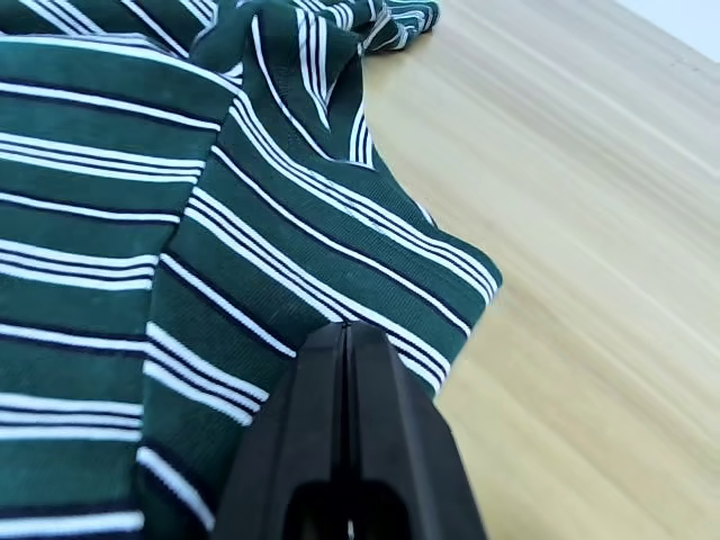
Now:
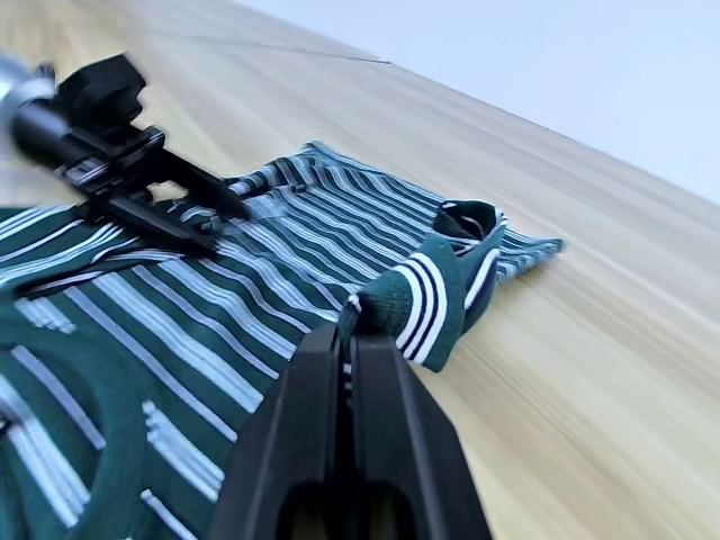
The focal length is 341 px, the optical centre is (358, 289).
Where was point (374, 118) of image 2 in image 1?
out of view
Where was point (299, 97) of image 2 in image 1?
out of view
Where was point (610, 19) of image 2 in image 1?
out of view
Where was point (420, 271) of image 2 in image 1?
moved
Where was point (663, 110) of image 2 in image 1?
out of view
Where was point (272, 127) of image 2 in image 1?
out of view
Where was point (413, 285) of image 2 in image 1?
moved
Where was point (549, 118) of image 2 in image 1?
out of view
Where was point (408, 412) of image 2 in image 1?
on the gripper
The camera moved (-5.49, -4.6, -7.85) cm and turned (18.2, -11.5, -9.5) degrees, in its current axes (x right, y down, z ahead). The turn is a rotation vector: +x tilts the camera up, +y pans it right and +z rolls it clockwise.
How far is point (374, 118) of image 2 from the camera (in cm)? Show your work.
Same point in image 1: out of view, so can't triangulate
Depth by eye ≈ 48.8 cm
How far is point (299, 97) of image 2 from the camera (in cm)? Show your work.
Same point in image 1: out of view, so can't triangulate
Depth by eye ≈ 49.1 cm
